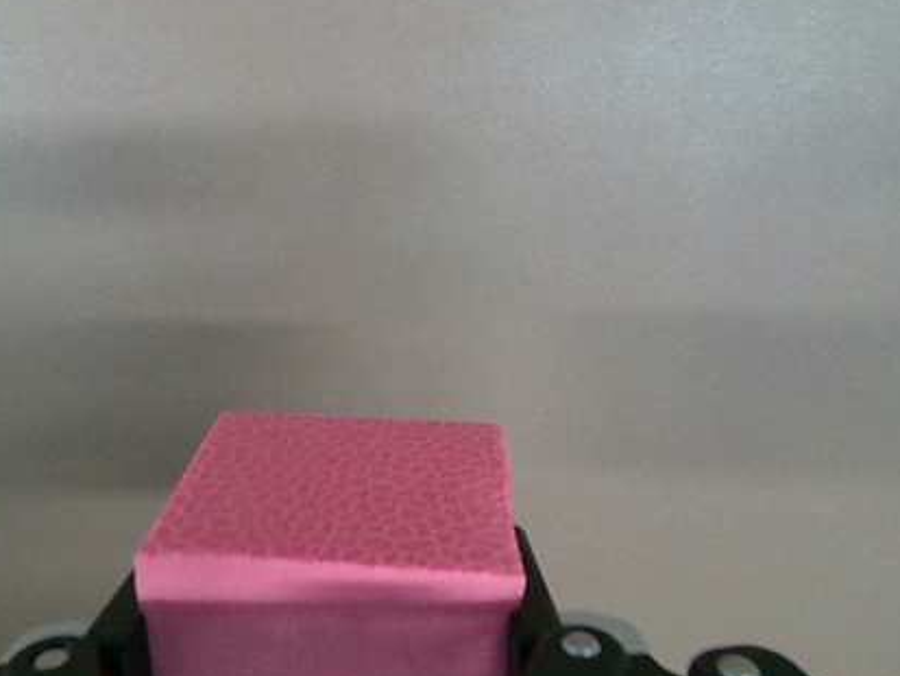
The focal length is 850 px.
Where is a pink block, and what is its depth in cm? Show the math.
Position in the image: (332, 568)
Endpoints: (138, 594), (521, 594)
Span in pixels = 521 − 138 = 383 px
Real span ≈ 5.7 cm
Distance = focal length × real span / span in pixels = 850 × 5.7 / 383 = 12.7 cm
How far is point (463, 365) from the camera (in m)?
0.325
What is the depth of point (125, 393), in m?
0.331
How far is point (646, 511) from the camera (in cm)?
33.2
